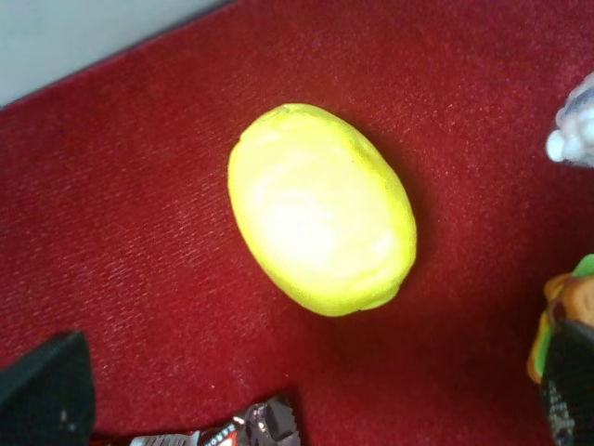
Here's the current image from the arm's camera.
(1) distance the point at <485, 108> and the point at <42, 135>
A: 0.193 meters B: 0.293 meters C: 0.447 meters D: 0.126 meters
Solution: A
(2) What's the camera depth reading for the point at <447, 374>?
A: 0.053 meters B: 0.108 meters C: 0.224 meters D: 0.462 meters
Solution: C
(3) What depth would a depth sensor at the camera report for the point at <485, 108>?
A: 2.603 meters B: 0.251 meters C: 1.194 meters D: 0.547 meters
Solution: B
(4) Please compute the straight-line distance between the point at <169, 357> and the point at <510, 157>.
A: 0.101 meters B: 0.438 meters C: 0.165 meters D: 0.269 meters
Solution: C
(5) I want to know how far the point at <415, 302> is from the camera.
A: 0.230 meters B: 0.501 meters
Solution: A
